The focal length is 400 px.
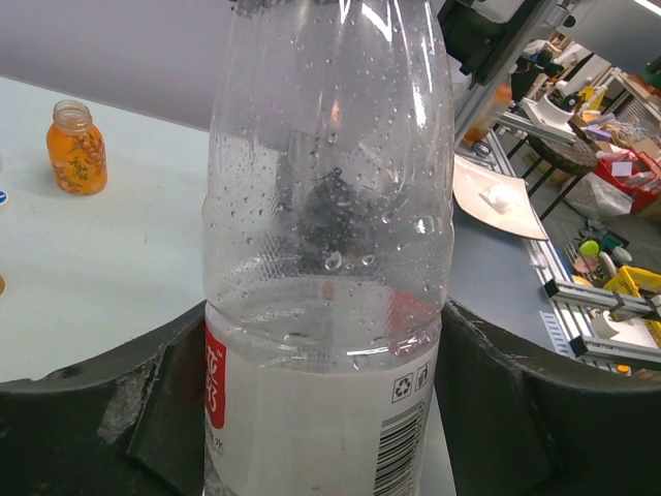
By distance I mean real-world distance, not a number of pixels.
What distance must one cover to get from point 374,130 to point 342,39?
0.054ft

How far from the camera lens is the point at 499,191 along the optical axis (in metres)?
0.912

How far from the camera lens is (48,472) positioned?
0.058 metres

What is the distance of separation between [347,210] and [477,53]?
478 mm

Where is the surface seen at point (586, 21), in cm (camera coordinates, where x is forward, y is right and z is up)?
(86.8, 54.7, 49.9)

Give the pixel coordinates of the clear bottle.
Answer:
(331, 207)

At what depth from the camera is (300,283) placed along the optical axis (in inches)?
3.10

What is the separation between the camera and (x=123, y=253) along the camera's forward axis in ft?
1.679

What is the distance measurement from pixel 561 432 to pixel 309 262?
50 millimetres

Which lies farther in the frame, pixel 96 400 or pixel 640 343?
pixel 640 343

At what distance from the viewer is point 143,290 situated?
0.489 meters

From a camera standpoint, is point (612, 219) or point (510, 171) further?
point (612, 219)

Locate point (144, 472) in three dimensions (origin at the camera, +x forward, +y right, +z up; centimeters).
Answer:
(8.0, -3.8, -4.4)

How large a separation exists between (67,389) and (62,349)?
1.429 ft

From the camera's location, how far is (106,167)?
56.0 cm

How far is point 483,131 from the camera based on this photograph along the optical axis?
41.39 inches

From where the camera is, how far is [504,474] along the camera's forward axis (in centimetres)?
8.2

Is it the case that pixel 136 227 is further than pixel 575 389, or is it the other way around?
pixel 136 227
